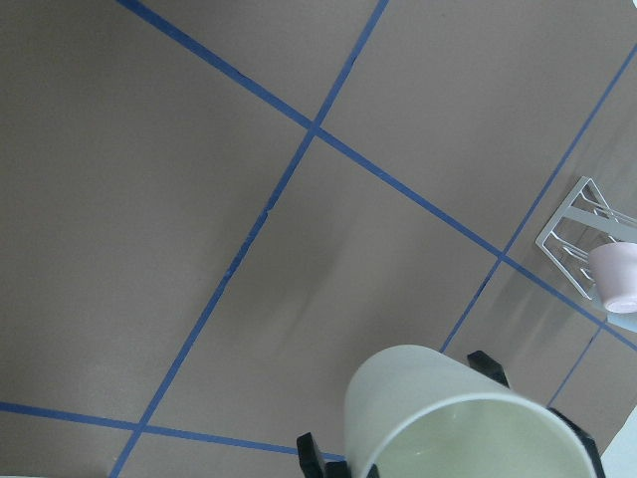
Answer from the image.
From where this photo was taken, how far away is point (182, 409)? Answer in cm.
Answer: 55.6 centimeters
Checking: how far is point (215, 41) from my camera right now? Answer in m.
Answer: 0.426 meters
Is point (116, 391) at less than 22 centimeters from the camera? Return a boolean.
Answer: False
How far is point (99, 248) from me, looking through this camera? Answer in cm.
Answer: 44.5 centimeters
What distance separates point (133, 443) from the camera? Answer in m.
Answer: 0.541 meters
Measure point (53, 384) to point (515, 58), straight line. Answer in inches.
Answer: 25.9 inches
